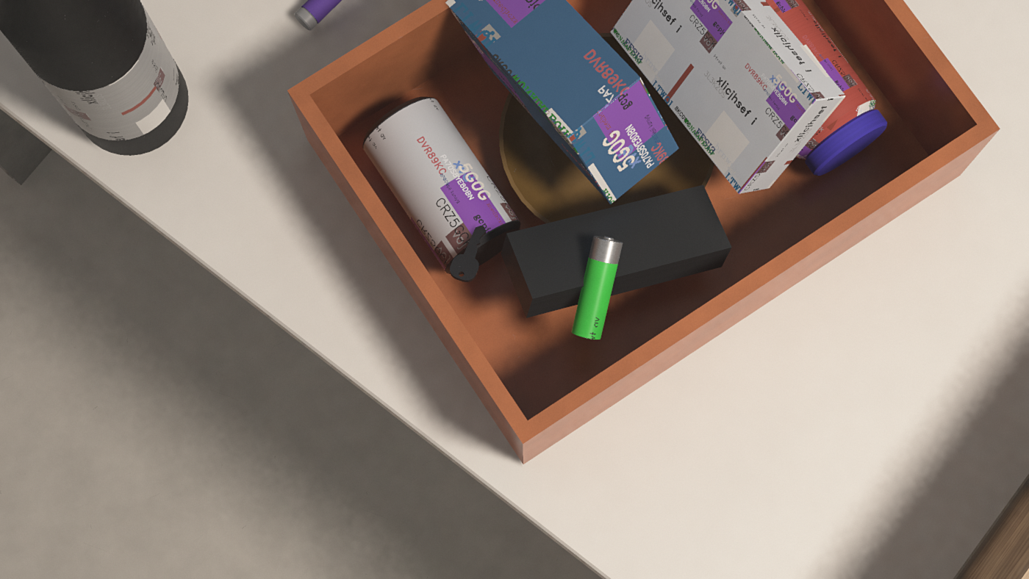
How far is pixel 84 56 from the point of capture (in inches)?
46.22

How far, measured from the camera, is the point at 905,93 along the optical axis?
1346 millimetres

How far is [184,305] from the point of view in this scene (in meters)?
2.079

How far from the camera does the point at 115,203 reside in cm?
210.5

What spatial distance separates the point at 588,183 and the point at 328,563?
79.8 cm

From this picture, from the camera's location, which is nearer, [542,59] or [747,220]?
[542,59]

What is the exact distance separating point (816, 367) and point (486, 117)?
1.031 ft

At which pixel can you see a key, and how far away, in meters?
[467,259], 1.285 meters

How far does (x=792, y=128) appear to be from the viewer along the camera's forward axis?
1242mm

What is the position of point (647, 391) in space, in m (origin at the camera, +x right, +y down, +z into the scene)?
(0.099, 0.076, 1.343)

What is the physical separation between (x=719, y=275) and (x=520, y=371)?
16.7 centimetres

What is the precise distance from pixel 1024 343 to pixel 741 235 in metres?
0.225

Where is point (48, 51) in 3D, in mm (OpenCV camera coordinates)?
(-299, -153, 1157)

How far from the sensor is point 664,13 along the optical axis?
1305 millimetres

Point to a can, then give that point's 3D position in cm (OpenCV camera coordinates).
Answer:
(439, 181), at (-5.5, -7.9, 130.7)

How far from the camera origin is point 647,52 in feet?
4.335

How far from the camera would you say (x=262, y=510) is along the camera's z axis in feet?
6.654

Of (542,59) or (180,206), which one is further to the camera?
(180,206)
